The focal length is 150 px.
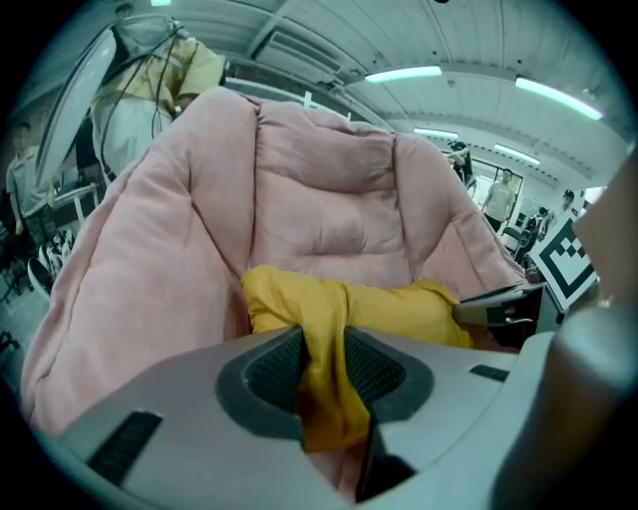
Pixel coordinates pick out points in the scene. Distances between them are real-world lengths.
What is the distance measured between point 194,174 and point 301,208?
0.588 feet

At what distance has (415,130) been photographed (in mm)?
3360

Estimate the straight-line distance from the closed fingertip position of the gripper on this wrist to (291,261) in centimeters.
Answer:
16.4

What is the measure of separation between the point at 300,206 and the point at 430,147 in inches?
16.28

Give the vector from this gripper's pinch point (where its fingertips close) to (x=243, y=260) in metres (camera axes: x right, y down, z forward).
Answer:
(-0.130, -0.040, 0.106)

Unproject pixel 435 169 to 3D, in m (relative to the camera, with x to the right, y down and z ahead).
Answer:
(0.284, -0.209, 0.303)

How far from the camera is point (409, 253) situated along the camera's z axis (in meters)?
0.335

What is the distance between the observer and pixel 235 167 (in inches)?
7.57

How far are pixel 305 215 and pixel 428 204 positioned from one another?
28.4cm

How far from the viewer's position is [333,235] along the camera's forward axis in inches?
11.84

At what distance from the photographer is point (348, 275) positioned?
0.980 feet

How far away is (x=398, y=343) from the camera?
78mm

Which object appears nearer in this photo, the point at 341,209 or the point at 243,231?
the point at 243,231

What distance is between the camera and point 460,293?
23.1cm

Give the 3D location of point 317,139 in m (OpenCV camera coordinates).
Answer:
(-0.011, -0.227, 0.264)

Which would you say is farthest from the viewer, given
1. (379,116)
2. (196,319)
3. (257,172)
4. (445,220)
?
(379,116)

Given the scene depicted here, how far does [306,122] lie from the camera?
0.838ft

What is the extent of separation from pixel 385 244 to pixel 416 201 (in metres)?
0.137

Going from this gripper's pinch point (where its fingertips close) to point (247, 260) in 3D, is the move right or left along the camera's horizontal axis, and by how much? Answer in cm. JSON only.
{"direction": "left", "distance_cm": 12.9}

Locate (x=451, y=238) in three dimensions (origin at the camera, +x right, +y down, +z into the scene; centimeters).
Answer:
(28.4, -3.0, 27.6)

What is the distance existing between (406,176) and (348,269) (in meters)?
0.289

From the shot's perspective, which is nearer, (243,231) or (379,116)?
(243,231)

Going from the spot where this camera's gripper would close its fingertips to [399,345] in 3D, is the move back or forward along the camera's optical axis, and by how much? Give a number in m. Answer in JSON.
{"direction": "back", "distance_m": 0.035}

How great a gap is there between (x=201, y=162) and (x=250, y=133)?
132mm

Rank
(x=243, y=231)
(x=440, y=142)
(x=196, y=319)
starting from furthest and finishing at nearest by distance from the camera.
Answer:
(x=440, y=142) > (x=243, y=231) > (x=196, y=319)

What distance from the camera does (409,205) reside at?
0.335 m

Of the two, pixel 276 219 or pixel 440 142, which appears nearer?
pixel 276 219
